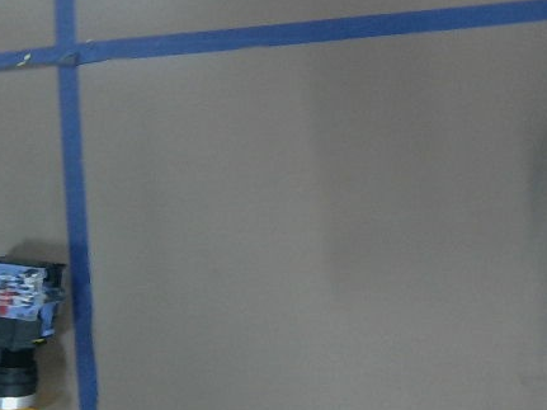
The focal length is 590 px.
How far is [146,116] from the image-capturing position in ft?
0.922

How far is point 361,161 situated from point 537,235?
0.088m

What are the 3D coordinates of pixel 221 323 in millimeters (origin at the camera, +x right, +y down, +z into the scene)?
(-25, 56, 278)

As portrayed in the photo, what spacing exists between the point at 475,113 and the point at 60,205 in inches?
7.88

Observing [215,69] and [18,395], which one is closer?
[18,395]

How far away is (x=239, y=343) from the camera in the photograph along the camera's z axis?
278mm

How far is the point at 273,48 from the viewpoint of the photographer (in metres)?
0.280

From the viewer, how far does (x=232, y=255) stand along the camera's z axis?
279 millimetres

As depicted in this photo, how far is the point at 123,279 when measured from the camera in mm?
280

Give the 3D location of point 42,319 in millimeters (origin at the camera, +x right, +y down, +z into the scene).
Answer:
(-104, 51, 259)

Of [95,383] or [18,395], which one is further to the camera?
[95,383]

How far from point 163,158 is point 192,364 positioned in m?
0.100

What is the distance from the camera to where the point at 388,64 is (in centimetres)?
27.8

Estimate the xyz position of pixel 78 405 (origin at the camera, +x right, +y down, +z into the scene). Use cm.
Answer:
(-9.5, 9.8, 28.0)

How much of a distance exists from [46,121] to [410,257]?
7.29 inches

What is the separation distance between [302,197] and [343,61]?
0.215 ft

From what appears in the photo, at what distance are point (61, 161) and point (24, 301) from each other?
70 millimetres

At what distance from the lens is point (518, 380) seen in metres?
0.274

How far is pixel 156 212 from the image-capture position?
0.280m

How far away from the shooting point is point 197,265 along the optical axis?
0.279 meters
